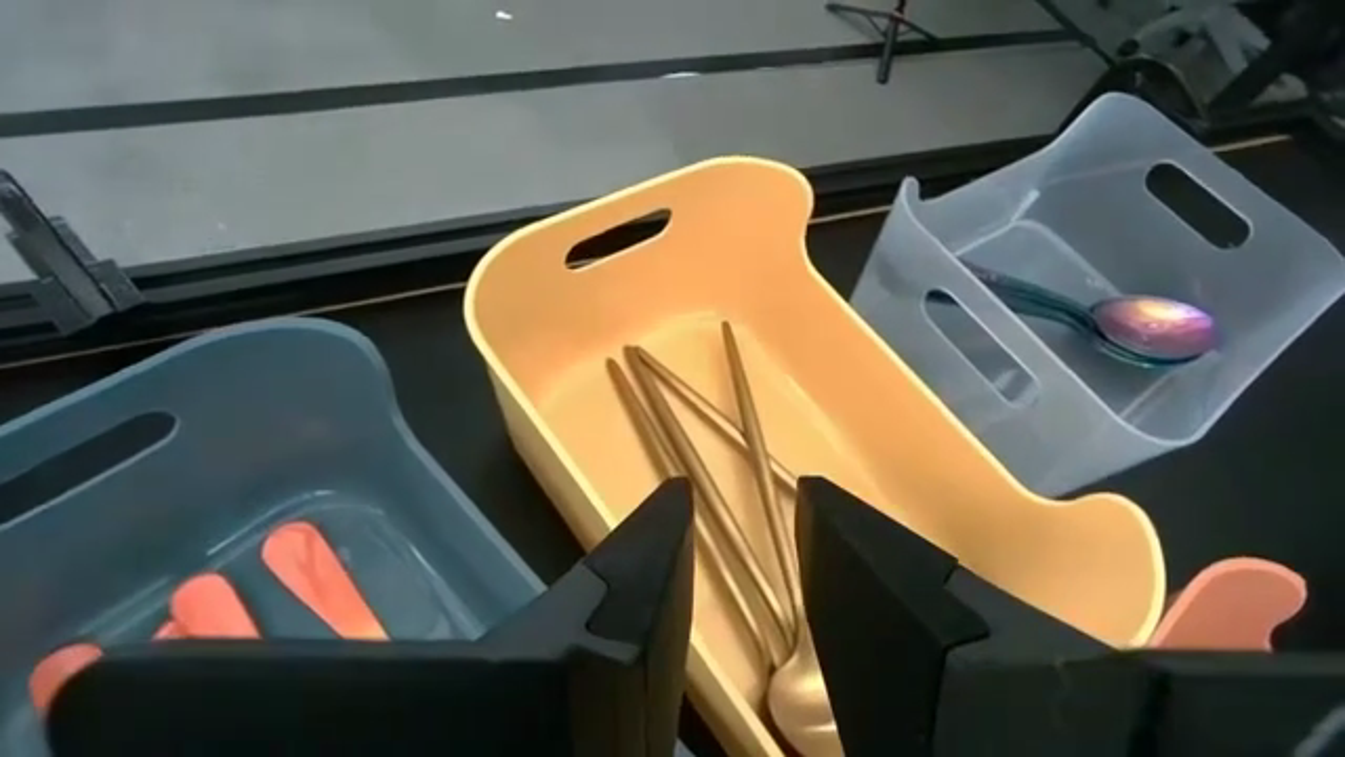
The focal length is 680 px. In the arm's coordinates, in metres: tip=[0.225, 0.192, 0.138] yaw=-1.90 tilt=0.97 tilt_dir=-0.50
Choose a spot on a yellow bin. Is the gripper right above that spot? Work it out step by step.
Yellow bin: pixel (862, 430)
Going straight down, the gripper lands at: (612, 680)
Error right in the picture ≈ 0.095 m
Error up in the picture ≈ 0.096 m
Picture right, in the arm's axes = (cos(yaw), sin(yaw)) = (cos(-1.90), sin(-1.90)) = (-0.323, -0.946)
Picture up, in the arm's axes = (-sin(yaw), cos(yaw)) = (0.946, -0.323)
Move = error right × picture right + error up × picture up = 0.095 × (-0.323, -0.946) + 0.096 × (0.946, -0.323) = (0.060, -0.121) m
Goal = tip + move = (0.225, 0.192) + (0.060, -0.121) = (0.285, 0.071) m
Distance to move = √(0.060² + (-0.121)²) = 0.135 m
Lined up (within 0.02 m)? 0.135 ≥ 0.02, so no
